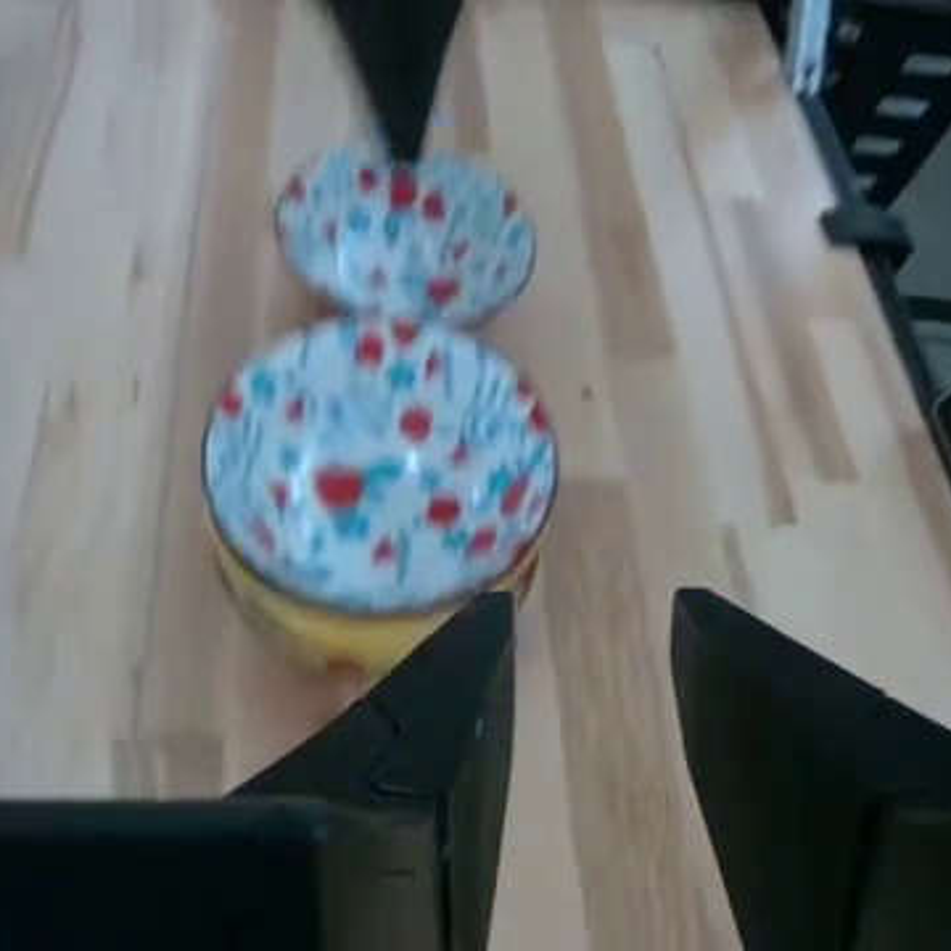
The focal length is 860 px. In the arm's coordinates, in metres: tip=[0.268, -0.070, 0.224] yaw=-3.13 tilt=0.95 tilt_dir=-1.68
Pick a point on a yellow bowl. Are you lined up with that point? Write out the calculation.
Yellow bowl: pixel (368, 643)
Spot straight below the gripper: (448, 907)
Offset right in the picture ~ -0.034 m
Offset up in the picture ~ 0.064 m
Picture right, in the arm's axes = (cos(yaw), sin(yaw)) = (cos(-3.13), sin(-3.13)) = (-1.000, -0.012)
Picture up, in the arm's axes = (-sin(yaw), cos(yaw)) = (0.012, -1.000)
Move = offset right * picture right + offset up * picture up = -0.034 * (-1.000, -0.012) + 0.064 * (0.012, -1.000) = (0.035, -0.064) m
Target = tip + move = (0.268, -0.070) + (0.035, -0.064) = (0.303, -0.134) m
Distance to move = sqrt(0.035**2 + (-0.064)**2) = 0.073 m
Lined up (within 0.02 m)? 0.073 >= 0.02, so no
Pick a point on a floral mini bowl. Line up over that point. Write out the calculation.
Floral mini bowl: pixel (379, 453)
Spot straight below the gripper: (448, 907)
Offset right in the picture ~ -0.039 m
Offset up in the picture ~ 0.156 m
Picture right, in the arm's axes = (cos(yaw), sin(yaw)) = (cos(-3.13), sin(-3.13)) = (-1.000, -0.012)
Picture up, in the arm's axes = (-sin(yaw), cos(yaw)) = (0.012, -1.000)
Move = offset right * picture right + offset up * picture up = -0.039 * (-1.000, -0.012) + 0.156 * (0.012, -1.000) = (0.041, -0.156) m
Target = tip + move = (0.268, -0.070) + (0.041, -0.156) = (0.309, -0.226) m
Distance to move = sqrt(0.041**2 + (-0.156)**2) = 0.161 m
Lined up before the move (within 0.02 m)? 0.161 >= 0.02, so no
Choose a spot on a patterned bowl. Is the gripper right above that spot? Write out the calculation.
Patterned bowl: pixel (408, 236)
Spot straight below the gripper: (448, 907)
Offset right in the picture ~ -0.037 m
Offset up in the picture ~ 0.313 m
Picture right, in the arm's axes = (cos(yaw), sin(yaw)) = (cos(-3.13), sin(-3.13)) = (-1.000, -0.012)
Picture up, in the arm's axes = (-sin(yaw), cos(yaw)) = (0.012, -1.000)
Move = offset right * picture right + offset up * picture up = -0.037 * (-1.000, -0.012) + 0.313 * (0.012, -1.000) = (0.041, -0.313) m
Target = tip + move = (0.268, -0.070) + (0.041, -0.313) = (0.309, -0.383) m
Distance to move = sqrt(0.041**2 + (-0.313)**2) = 0.316 m
Lined up (within 0.02 m)? 0.316 >= 0.02, so no
